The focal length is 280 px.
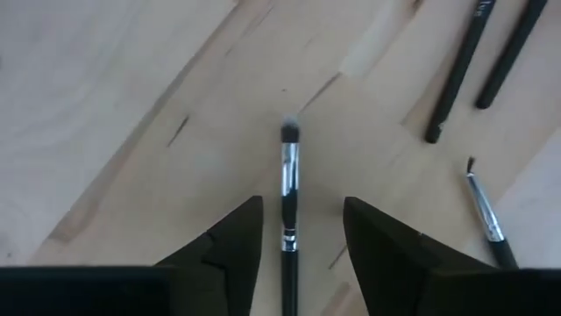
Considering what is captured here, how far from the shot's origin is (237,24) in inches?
3.93

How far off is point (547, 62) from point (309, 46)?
9.5 cm

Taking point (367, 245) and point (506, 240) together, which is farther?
point (506, 240)

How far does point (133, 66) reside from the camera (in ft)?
0.321

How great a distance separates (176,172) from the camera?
0.102 m

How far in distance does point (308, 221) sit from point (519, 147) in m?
0.090

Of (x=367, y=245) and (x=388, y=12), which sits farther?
(x=388, y=12)

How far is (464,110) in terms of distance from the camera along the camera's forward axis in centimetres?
10.9

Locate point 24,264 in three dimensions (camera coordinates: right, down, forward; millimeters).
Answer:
(-92, 37, 100)

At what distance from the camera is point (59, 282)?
34mm

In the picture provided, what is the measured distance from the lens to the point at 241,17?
3.93 inches

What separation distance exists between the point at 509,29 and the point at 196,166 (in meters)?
0.130

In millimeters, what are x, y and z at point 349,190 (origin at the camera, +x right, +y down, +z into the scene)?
(26, 11, 108)

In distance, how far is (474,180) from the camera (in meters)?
0.112

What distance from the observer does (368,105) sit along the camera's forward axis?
0.106 metres

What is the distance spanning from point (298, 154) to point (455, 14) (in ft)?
0.261

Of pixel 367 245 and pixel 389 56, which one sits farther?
pixel 389 56

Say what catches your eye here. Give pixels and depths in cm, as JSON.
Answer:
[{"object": "thin dark-handled paintbrush", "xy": [289, 188], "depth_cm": 10.5}, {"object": "fine brush", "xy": [486, 220], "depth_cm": 11.3}]
